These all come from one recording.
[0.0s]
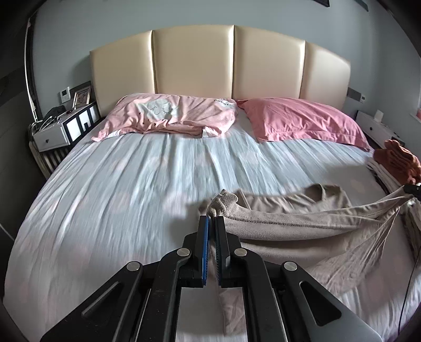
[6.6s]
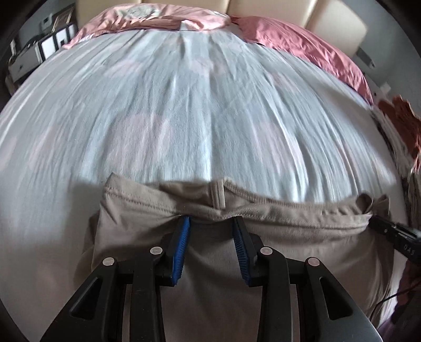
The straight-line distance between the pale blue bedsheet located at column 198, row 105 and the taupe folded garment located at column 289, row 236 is 17 centimetres.
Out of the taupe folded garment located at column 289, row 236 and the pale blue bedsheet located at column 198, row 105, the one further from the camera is the pale blue bedsheet.
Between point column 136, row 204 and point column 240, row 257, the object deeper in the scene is point column 136, row 204.
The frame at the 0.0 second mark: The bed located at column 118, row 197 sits 37 centimetres from the camera.
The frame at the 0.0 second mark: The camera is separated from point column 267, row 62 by 73 centimetres.
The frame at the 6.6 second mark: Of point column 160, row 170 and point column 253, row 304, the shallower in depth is point column 253, row 304.
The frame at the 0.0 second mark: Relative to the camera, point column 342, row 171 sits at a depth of 45 centimetres.
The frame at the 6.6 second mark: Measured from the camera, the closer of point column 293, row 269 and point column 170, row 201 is point column 293, row 269.
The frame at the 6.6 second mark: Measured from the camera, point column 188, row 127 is 16 centimetres away.
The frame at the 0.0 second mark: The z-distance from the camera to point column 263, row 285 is 5 centimetres.
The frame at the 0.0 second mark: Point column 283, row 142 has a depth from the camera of 58 centimetres.
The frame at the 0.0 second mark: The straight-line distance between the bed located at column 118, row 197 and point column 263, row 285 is 41 centimetres.
